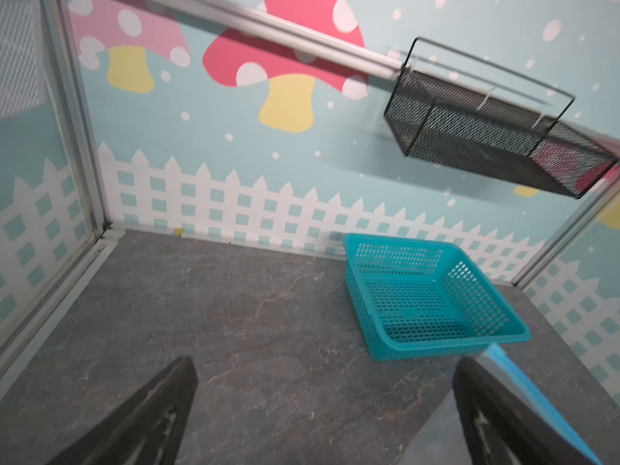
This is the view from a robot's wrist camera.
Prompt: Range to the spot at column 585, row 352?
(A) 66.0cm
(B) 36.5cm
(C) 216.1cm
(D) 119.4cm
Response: (A) 66.0cm

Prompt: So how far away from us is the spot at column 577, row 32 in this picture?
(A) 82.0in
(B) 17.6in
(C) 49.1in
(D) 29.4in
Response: (B) 17.6in

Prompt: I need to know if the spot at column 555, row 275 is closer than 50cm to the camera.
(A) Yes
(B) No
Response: (B) No

